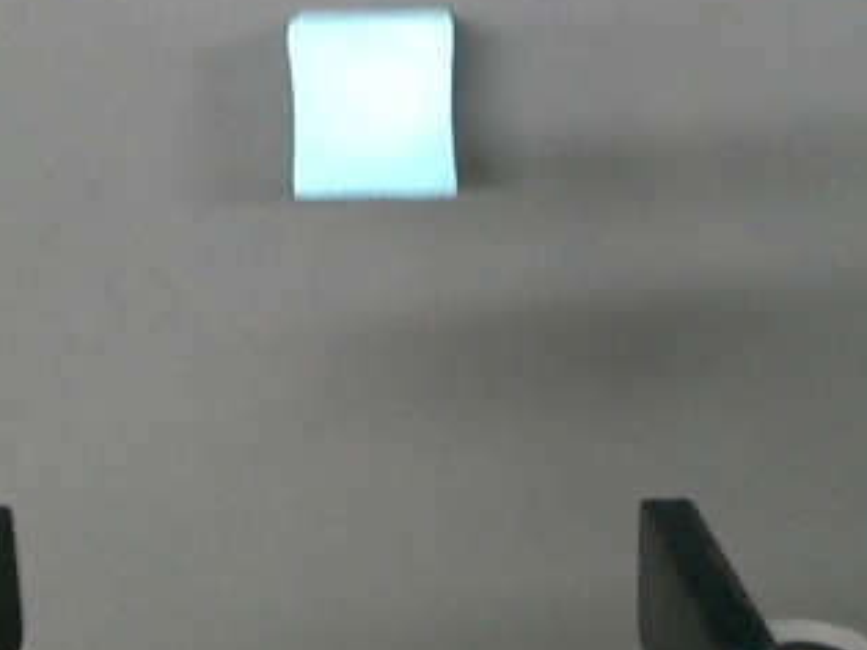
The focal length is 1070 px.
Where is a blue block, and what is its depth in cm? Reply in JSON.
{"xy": [370, 67], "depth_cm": 37.3}
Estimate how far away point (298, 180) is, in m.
0.376
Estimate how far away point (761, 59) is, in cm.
42.9
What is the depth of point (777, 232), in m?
0.442
